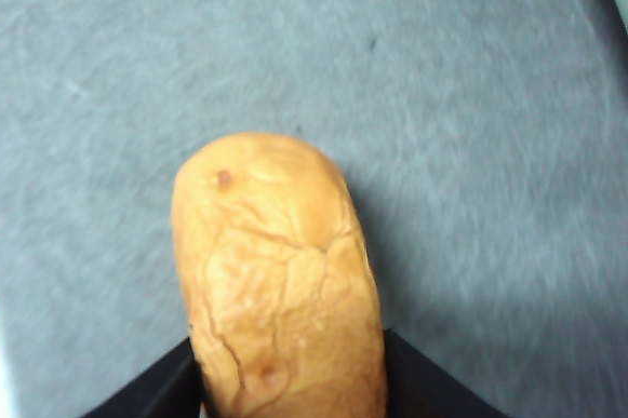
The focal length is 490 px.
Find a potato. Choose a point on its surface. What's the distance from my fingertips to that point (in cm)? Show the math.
Where the fingertips would meet: at (294, 348), depth ~ 12.3 cm
Potato: at (279, 308), depth ~ 10.2 cm
Forward = object depth - fingertip depth = 10.2 - 12.3 = -2.1 cm
Right of the fingertips ~ -0.3 cm
Down from the fingertips ~ -1.4 cm
Straight-line distance = sqrt(forward**2 + right**2 + down**2) = sqrt((-2.1)**2 + (-0.3)**2 + (-1.4)**2) = 2.5 cm
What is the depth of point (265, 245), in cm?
10.5
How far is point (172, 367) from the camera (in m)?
0.101
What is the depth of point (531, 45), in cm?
16.4
